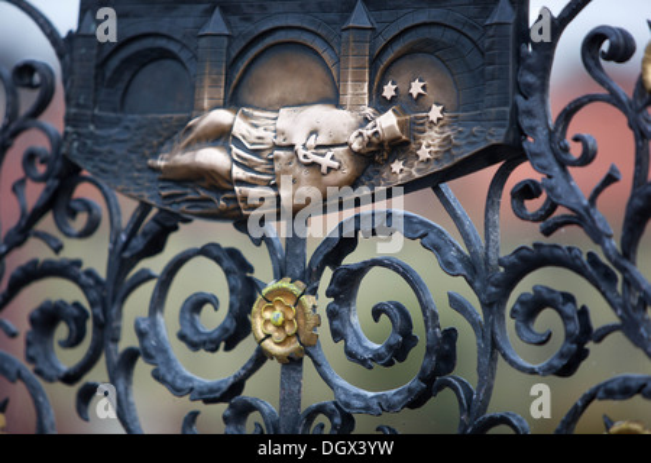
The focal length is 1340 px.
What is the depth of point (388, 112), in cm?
124.6
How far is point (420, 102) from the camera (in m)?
1.251
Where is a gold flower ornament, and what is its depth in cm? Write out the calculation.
Location: (285, 320)
Edges: (284, 278), (285, 362)
Size in the image = √((285 − 284)² + (362 − 278)²) = 84 px
Real size ≈ 8.0 cm
Distance from the camera = focal length × real size / size in the image = 1340 × 8.0 / 84 = 127.6 cm
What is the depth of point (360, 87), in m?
1.266
